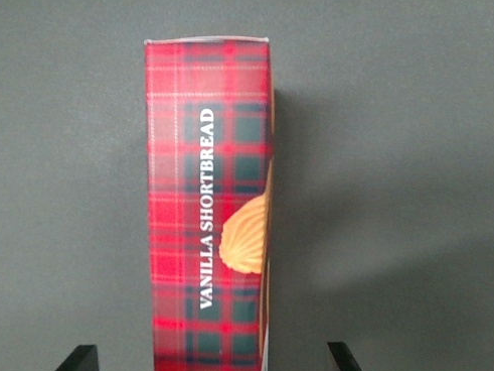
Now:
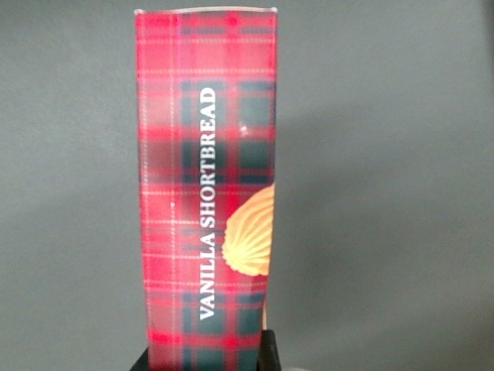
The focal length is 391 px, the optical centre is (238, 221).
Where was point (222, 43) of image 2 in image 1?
moved
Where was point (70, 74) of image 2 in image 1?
[41, 45]
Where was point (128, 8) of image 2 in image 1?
out of view
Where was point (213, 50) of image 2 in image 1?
moved
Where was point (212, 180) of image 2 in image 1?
moved
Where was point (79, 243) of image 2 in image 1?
[58, 317]
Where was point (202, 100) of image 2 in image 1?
moved
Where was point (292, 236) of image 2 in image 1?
[416, 318]
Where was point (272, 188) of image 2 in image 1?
moved
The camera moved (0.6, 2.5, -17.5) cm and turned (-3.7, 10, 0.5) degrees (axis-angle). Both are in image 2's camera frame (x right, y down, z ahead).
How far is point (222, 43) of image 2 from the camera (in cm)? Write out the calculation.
Match in image 1: it moved, so can't triangulate
Depth ≈ 10.9 cm
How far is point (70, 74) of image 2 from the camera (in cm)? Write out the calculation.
Match in image 1: (41, 45)
Lens distortion: small
Without the rotation = (41, 45) rotated by (3.7, -10, -0.5) degrees = (-65, -7)
Shift in x = -65 − 70 = -135 px
Pixels from centre = -65 − 238 = -303 px
Depth = (focal length × move right − pixels from centre × move ahead) ÷ shift = (391 × 0.6 − (-303) × (-17.5)) ÷ (-135) = (234.6 − 5302.5) ÷ (-135) = -5067.9 ÷ (-135) = 37.5 cm
